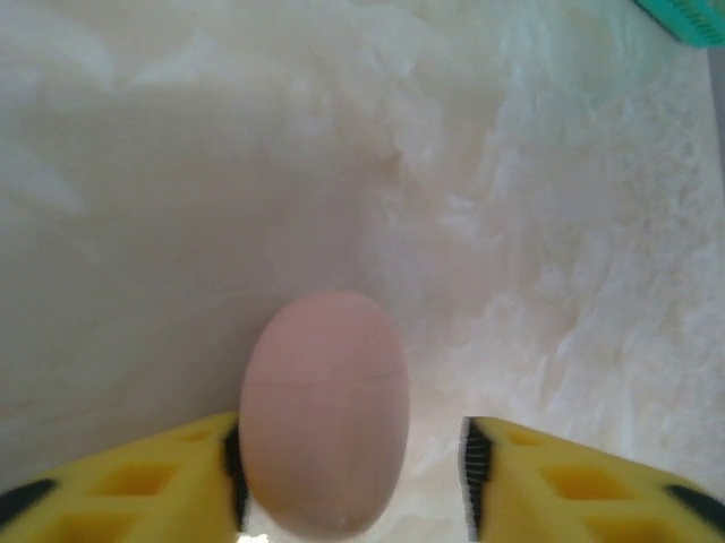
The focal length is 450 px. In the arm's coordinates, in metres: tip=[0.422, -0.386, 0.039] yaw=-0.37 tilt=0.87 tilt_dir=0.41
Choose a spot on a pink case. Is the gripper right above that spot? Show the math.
Pink case: pixel (325, 413)
Spot straight below the gripper: (358, 437)
Error right in the picture ≈ -0.015 m
Error up in the picture ≈ 0.008 m
Picture right, in the arm's axes = (cos(yaw), sin(yaw)) = (cos(-0.37), sin(-0.37)) = (0.932, -0.362)
Picture up, in the arm's axes = (-sin(yaw), cos(yaw)) = (0.362, 0.932)
Move = error right × picture right + error up × picture up = -0.015 × (0.932, -0.362) + 0.008 × (0.362, 0.932) = (-0.011, 0.013) m
Target = tip + move = (0.422, -0.386) + (-0.011, 0.013) = (0.411, -0.373) m
Distance to move = √((-0.011)² + 0.013²) = 0.017 m
Lined up (within 0.02 m)? 0.017 < 0.02, so yes
